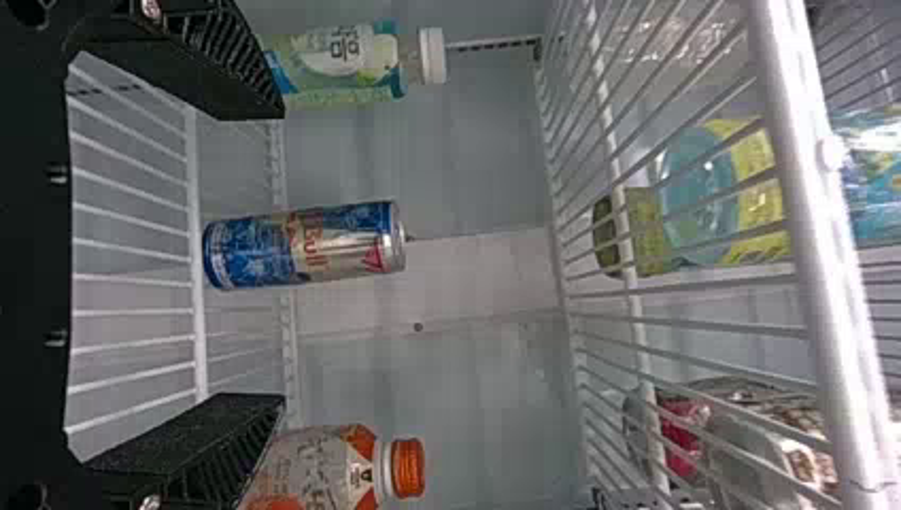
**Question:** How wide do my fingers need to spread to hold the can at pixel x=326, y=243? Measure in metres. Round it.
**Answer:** about 0.05 metres

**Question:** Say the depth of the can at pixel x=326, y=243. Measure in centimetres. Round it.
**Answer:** about 31 centimetres

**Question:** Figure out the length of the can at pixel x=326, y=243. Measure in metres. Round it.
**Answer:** about 0.13 metres

